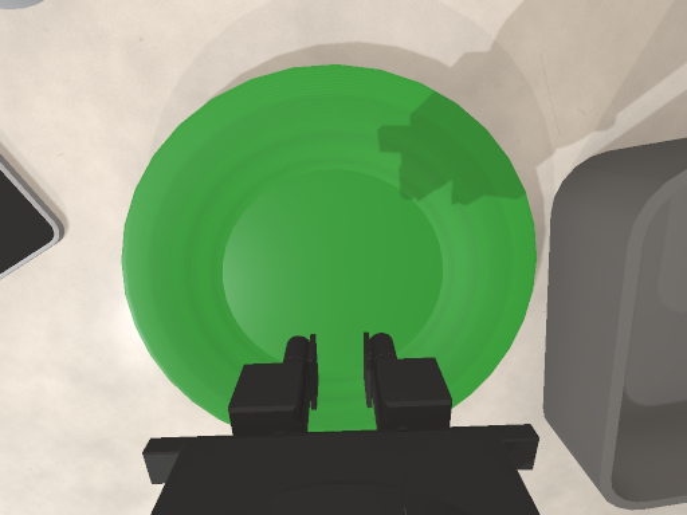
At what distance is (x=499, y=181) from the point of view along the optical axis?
215 mm

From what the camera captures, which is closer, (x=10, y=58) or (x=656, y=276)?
(x=10, y=58)

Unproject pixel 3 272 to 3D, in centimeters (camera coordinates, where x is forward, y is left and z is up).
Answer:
(23.0, 21.4, -1.0)

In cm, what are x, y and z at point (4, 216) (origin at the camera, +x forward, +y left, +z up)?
(21.8, 20.2, 2.4)

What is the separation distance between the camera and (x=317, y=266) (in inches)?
9.60

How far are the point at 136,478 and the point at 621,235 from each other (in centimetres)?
38.9

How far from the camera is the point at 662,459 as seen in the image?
27.5 centimetres

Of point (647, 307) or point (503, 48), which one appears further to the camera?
point (647, 307)

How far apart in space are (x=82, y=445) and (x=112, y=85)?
273mm

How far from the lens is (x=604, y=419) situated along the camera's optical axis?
0.224 metres

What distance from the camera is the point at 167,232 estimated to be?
0.219 metres

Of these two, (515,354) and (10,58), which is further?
(515,354)

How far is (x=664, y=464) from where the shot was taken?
0.888 feet

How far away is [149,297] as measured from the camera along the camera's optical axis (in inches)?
9.04

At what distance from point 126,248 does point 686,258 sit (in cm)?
37.2

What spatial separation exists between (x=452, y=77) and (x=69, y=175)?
23.5cm

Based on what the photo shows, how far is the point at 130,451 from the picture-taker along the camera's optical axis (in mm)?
295
